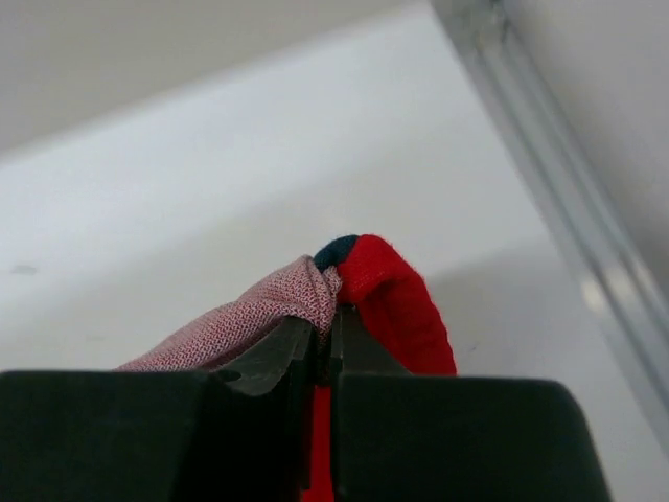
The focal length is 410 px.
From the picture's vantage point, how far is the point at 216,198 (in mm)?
447

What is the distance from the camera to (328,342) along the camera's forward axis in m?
0.101

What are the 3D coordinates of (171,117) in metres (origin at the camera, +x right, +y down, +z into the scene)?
(-0.203, -0.154, 0.482)

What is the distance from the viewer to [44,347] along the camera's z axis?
1.354 ft

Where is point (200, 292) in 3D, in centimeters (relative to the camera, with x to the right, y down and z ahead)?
(-14.6, 4.5, 41.7)

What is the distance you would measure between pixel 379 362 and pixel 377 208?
0.352 meters

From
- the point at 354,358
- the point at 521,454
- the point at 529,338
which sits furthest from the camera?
the point at 529,338

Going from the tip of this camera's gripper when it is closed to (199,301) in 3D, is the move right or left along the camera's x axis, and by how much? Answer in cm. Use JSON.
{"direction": "left", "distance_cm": 14.0}

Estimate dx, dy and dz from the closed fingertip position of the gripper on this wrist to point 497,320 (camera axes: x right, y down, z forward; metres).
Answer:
(0.150, 0.049, 0.235)

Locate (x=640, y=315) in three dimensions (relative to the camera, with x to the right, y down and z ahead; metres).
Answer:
(0.289, 0.065, 0.395)

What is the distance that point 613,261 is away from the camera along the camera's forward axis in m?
0.412

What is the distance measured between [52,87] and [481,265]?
0.464 m

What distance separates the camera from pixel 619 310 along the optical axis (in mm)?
395

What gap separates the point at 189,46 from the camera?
0.421 m

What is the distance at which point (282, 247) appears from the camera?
0.423m

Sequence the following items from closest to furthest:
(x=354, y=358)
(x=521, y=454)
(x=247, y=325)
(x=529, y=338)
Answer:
(x=521, y=454) < (x=354, y=358) < (x=247, y=325) < (x=529, y=338)

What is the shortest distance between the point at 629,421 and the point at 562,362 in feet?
0.229

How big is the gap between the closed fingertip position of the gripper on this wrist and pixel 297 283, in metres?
0.025

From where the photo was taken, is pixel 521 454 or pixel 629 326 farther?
pixel 629 326

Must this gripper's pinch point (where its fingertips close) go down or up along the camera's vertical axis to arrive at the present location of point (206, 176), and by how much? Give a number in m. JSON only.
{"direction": "up", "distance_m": 0.099}

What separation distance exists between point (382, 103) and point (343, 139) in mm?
63

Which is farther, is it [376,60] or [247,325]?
[376,60]

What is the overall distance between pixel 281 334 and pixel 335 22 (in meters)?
0.451

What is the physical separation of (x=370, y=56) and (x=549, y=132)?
0.731ft

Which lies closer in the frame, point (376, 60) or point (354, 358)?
point (354, 358)

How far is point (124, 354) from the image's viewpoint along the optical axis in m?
0.405

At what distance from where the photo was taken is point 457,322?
38.6 centimetres
